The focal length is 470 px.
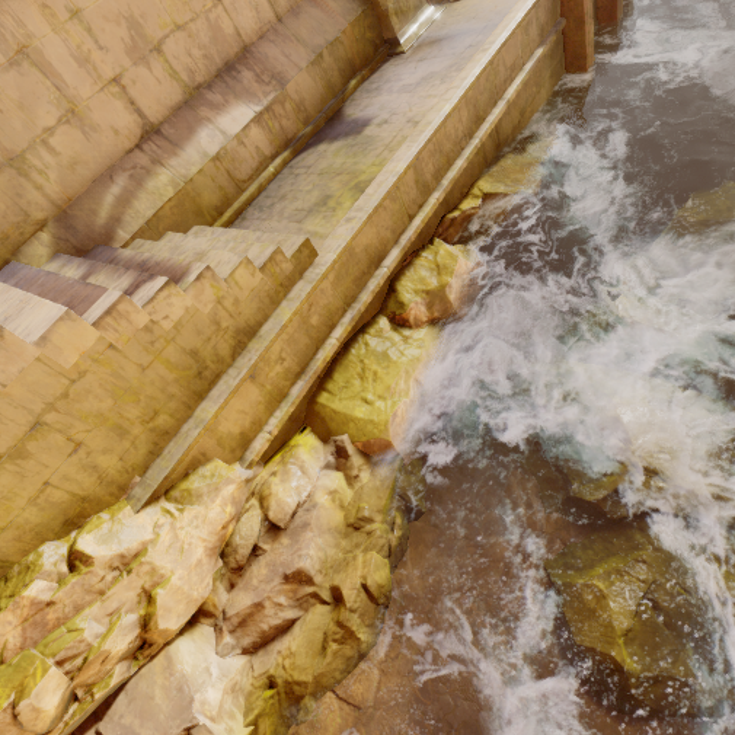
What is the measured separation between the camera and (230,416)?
479 cm

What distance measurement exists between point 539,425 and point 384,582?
2393 mm

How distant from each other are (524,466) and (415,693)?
2442 millimetres

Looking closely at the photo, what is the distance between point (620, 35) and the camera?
9.37 metres

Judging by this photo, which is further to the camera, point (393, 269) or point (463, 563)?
point (393, 269)

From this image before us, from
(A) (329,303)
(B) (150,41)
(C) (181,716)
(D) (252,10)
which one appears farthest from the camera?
(D) (252,10)

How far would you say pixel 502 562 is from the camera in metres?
4.31

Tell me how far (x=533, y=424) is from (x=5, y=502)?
15.9 feet

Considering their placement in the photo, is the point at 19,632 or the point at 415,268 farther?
the point at 415,268

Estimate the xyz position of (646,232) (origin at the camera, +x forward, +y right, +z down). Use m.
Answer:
(6.80, 4.25, -2.03)

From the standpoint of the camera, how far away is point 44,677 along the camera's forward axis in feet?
11.4

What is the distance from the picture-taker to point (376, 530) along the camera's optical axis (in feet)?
15.4

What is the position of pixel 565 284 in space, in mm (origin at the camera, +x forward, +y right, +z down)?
(6855, 3012, -1239)

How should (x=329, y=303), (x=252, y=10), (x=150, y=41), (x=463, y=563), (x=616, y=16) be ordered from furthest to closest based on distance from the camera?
(x=616, y=16) > (x=252, y=10) > (x=150, y=41) > (x=329, y=303) > (x=463, y=563)

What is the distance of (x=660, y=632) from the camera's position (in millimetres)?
3408

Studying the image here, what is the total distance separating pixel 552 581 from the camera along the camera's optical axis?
3.99 metres

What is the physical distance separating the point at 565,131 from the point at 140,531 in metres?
9.86

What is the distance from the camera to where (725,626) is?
333cm

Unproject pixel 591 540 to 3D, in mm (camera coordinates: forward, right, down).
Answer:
(4133, 2108, 1627)

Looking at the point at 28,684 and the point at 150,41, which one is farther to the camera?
the point at 150,41

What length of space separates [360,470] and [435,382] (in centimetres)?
153

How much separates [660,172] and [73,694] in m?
9.84

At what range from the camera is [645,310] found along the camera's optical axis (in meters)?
5.26
